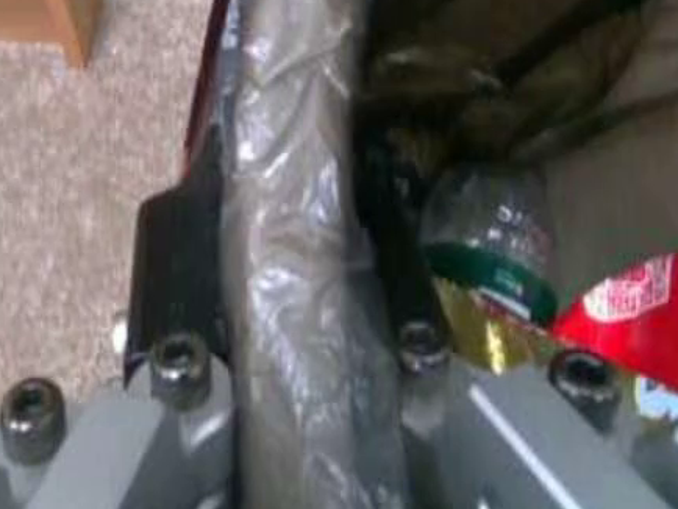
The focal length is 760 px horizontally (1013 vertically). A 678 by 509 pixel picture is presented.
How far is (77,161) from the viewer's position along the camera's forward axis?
47.6 cm

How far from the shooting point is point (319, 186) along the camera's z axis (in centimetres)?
10.5

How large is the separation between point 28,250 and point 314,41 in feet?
1.300

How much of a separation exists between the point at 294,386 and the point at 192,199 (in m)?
0.037

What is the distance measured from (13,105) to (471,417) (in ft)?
1.526

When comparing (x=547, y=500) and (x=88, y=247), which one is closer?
(x=547, y=500)

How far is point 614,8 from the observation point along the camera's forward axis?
9.15 inches

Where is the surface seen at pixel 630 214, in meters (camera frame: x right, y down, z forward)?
(0.086, -0.010, 0.252)

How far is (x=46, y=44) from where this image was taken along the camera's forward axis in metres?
0.502

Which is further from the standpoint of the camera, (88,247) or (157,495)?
(88,247)

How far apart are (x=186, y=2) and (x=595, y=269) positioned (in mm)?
348

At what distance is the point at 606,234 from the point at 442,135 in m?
0.062

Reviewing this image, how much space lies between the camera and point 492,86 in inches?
8.83

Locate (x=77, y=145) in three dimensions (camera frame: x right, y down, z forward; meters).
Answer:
(-0.171, -0.052, 0.480)

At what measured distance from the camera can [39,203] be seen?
18.34 inches

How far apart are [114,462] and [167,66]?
0.441 metres

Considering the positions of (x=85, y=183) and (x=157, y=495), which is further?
(x=85, y=183)

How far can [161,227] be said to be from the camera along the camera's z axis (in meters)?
0.121

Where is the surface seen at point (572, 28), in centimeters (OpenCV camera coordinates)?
(6.5, -4.9, 23.0)

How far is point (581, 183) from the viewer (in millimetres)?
251

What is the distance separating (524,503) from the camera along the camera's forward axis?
0.296 ft
